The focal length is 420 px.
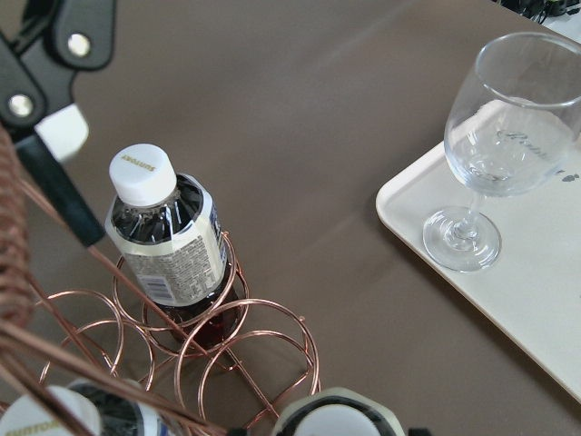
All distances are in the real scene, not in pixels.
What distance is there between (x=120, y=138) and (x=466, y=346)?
0.46 meters

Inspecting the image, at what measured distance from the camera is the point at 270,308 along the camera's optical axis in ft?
1.28

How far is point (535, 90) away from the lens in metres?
0.26

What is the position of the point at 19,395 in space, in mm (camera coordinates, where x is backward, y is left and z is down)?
(-380, 248, 163)

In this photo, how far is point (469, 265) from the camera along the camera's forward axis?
38.4 centimetres

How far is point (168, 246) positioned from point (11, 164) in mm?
131

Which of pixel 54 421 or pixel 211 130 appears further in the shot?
pixel 211 130

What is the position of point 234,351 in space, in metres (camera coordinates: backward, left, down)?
(-0.373, 0.051, 0.120)

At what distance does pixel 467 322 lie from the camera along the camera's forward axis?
0.36 metres

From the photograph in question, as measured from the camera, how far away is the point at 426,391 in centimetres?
33.7

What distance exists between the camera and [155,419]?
18.6 centimetres

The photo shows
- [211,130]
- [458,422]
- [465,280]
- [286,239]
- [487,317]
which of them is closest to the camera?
[458,422]

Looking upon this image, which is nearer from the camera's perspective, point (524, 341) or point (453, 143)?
point (453, 143)

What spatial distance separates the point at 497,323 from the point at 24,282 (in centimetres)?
35.2

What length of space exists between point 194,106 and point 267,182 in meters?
0.17

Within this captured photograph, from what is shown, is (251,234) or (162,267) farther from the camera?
(251,234)

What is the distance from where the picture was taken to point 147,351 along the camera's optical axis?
0.38 meters

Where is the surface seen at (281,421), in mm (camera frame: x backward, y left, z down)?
(-157, 4, 76)

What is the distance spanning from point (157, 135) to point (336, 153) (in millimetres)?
228

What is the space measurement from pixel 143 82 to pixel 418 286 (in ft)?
1.50

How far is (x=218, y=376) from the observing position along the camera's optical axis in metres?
0.36

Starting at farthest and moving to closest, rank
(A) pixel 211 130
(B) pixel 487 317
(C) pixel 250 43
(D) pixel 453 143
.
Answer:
1. (C) pixel 250 43
2. (A) pixel 211 130
3. (B) pixel 487 317
4. (D) pixel 453 143

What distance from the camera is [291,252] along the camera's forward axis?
1.372 feet
